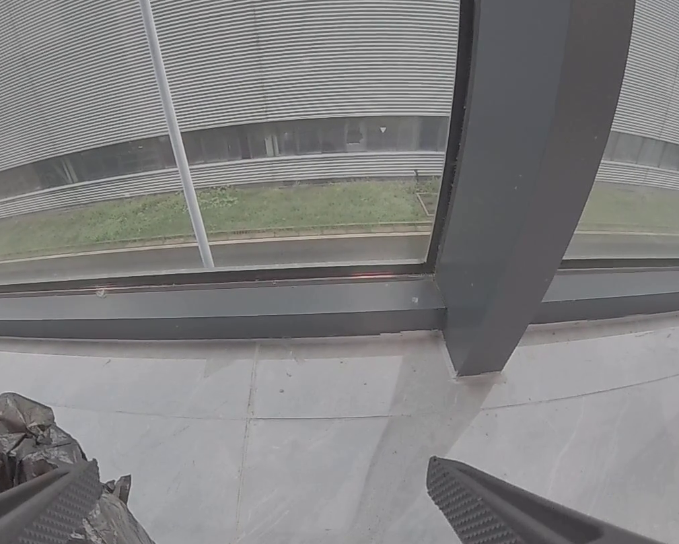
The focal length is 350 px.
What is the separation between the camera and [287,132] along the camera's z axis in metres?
0.388

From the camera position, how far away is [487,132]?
13.01 inches

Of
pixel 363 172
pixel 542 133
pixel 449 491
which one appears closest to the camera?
pixel 449 491

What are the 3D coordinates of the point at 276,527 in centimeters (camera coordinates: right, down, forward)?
(-5.2, 25.4, 29.4)

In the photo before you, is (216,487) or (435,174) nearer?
(216,487)

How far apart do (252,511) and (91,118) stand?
1.606 feet

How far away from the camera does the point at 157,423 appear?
0.354 m

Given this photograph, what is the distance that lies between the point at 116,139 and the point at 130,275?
21.4 cm

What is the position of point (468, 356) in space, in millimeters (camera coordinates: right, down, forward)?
(155, 98, 410)

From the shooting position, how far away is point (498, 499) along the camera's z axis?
68 millimetres

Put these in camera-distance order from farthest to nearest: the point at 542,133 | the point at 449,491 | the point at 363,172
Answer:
the point at 363,172, the point at 542,133, the point at 449,491

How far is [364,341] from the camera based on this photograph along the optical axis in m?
0.471

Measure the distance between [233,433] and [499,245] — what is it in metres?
0.344

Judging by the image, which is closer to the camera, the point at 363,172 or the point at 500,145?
the point at 500,145

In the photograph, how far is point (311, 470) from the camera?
1.121 feet

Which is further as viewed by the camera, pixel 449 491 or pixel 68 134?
pixel 68 134

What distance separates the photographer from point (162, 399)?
14.93 inches

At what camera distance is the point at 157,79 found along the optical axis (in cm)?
32.7

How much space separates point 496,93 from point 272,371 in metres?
0.392

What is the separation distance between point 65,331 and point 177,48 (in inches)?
17.13

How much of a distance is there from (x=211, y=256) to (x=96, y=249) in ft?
0.611

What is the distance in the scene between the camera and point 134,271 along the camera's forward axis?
47.6 centimetres

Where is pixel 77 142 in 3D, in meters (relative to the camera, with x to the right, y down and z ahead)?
(-0.324, -0.174, 0.350)
